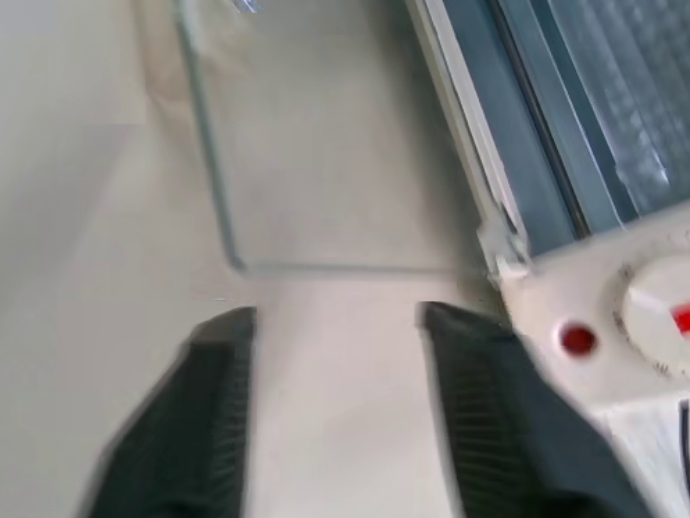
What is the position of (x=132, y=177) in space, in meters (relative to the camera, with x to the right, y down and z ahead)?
(-0.060, -0.023, 0.152)

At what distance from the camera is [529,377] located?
0.071 metres

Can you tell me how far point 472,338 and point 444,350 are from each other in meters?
0.011

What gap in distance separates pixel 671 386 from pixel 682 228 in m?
0.061

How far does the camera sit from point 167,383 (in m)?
0.070

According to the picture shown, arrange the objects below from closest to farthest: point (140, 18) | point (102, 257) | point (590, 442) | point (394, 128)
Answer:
point (590, 442) < point (102, 257) < point (140, 18) < point (394, 128)

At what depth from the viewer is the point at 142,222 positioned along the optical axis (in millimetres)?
147

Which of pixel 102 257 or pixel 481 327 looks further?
pixel 102 257

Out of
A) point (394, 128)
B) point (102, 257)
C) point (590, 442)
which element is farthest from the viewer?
point (394, 128)

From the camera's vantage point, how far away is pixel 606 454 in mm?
63

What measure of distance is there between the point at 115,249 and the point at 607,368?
190 mm

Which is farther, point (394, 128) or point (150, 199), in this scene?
point (394, 128)

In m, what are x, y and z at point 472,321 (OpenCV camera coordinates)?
(0.020, 0.010, 0.085)

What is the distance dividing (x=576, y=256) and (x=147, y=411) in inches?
8.27

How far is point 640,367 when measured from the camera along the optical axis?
8.39 inches

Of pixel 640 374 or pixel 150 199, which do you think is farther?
pixel 640 374

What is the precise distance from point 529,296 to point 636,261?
0.142 ft

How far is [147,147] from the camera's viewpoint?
0.161 meters

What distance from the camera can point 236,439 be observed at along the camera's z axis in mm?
71

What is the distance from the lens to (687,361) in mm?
201

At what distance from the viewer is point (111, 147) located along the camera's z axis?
0.153 metres

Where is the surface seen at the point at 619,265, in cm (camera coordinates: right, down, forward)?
(11.1, 0.3, 22.7)

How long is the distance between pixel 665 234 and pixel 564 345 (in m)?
0.058
